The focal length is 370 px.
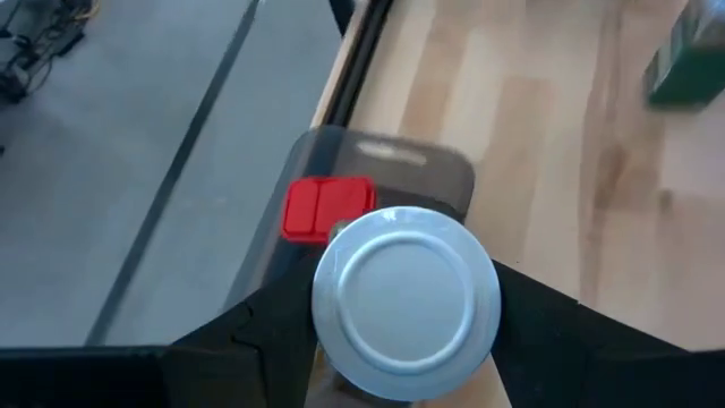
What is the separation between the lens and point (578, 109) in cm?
32.2

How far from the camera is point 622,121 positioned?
0.308 m

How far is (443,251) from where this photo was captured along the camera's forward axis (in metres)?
0.085

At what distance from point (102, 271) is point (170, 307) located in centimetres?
40.4

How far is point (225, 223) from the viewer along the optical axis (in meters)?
1.423

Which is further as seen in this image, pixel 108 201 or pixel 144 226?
pixel 108 201

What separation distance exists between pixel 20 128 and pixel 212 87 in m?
1.188

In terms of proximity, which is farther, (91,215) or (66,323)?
(91,215)

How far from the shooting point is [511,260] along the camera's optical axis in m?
0.293

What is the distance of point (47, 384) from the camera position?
0.119 feet

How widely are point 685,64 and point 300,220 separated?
290mm

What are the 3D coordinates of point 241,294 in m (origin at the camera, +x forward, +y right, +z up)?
(0.254, -0.086, -0.060)

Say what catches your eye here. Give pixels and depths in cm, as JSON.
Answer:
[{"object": "lid", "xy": [406, 297], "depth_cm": 8.4}]

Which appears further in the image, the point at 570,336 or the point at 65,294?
the point at 65,294

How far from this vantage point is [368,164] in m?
0.292

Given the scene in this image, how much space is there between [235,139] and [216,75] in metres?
0.403

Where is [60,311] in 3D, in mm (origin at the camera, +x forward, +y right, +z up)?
(1486, -1251, -424)

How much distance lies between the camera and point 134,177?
163.9 centimetres
